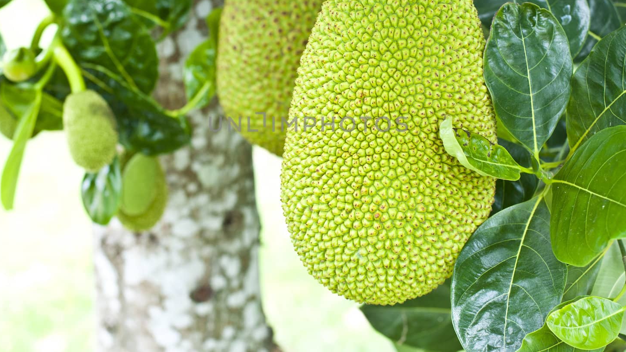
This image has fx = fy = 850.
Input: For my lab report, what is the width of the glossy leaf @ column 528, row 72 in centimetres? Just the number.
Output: 7.6
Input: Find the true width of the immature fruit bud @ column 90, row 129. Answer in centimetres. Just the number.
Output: 5.8
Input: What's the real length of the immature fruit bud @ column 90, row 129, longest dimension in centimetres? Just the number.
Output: 9.1
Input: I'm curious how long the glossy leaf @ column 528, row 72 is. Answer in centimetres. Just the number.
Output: 12.9
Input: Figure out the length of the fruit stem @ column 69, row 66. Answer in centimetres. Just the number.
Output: 7.5
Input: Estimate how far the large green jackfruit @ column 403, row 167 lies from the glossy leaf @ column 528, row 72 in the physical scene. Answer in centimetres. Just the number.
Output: 13.7
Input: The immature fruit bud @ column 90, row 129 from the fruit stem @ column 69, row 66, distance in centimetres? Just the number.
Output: 10.4
